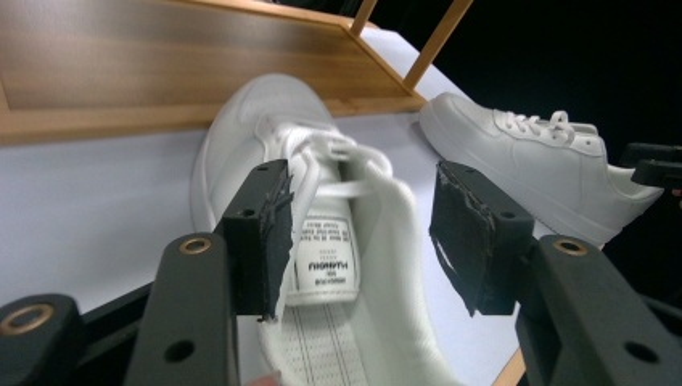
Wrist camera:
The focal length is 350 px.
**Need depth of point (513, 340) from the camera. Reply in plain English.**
Its depth is about 28.1cm.

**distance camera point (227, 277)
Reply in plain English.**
Looks like 6.8cm.

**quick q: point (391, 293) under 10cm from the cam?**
no

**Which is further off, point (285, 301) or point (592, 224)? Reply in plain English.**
I think point (592, 224).

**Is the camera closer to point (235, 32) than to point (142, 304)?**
no

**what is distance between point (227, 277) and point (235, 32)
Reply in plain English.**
The distance is about 40.4cm.

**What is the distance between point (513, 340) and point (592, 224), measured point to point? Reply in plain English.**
About 20.8cm.

